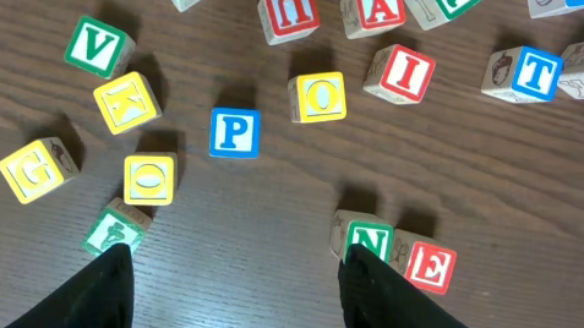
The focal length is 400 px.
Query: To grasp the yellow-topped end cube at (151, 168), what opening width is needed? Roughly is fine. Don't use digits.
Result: Three centimetres.
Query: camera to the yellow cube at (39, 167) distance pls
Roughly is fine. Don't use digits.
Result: Twenty-four centimetres.
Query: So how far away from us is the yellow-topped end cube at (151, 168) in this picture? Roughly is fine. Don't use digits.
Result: Twenty-four centimetres.
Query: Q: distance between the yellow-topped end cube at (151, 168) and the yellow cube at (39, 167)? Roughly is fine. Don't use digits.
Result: Seven centimetres.
